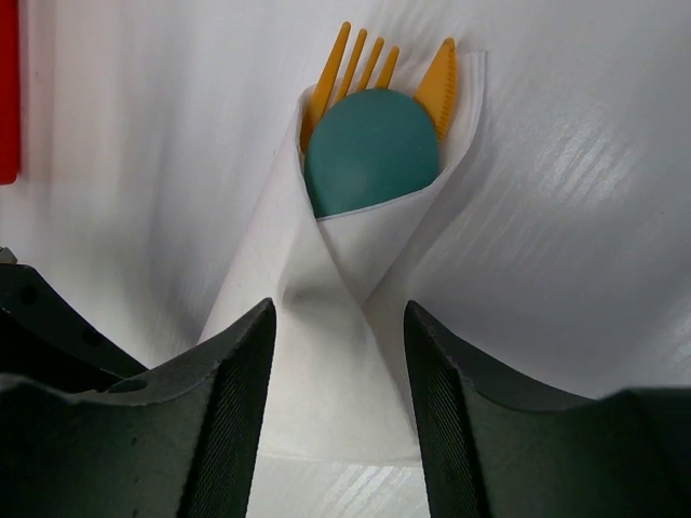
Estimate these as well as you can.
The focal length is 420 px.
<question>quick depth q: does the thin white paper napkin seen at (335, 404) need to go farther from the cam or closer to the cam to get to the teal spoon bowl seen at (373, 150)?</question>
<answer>closer</answer>
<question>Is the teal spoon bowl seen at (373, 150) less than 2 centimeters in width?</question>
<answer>no</answer>
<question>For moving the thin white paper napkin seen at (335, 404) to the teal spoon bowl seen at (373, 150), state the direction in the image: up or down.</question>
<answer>up</answer>
